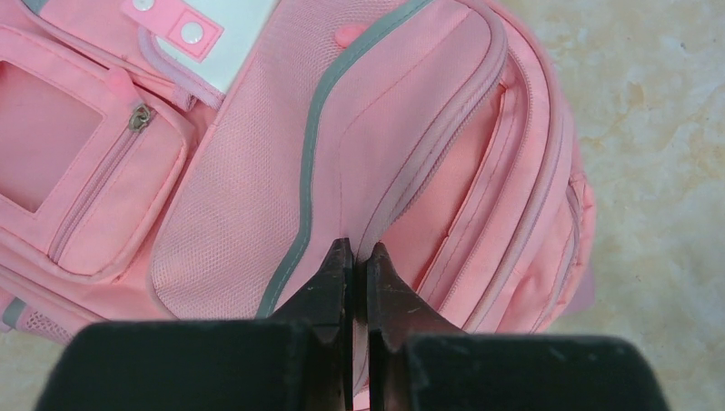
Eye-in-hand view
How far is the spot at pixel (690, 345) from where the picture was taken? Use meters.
Around 0.312 meters.
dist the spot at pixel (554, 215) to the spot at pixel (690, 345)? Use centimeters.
Estimated: 21.7 centimeters.
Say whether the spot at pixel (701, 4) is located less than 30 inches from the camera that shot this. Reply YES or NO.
YES
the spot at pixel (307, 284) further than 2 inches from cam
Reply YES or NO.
YES
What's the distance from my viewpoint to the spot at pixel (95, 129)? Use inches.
9.0 inches from the camera.
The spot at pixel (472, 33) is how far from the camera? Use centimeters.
About 15.1 centimeters.
